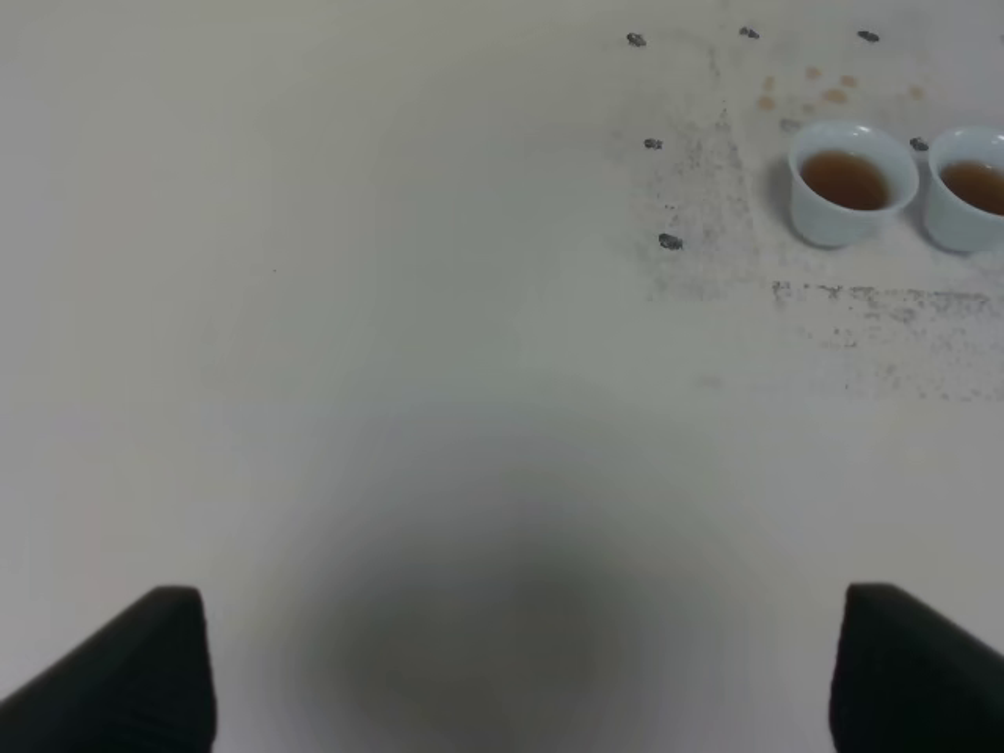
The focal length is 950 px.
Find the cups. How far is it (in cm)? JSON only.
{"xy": [849, 179], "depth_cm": 47.9}
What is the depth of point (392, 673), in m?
0.337
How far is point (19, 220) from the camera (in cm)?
43.9
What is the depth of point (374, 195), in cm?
46.8
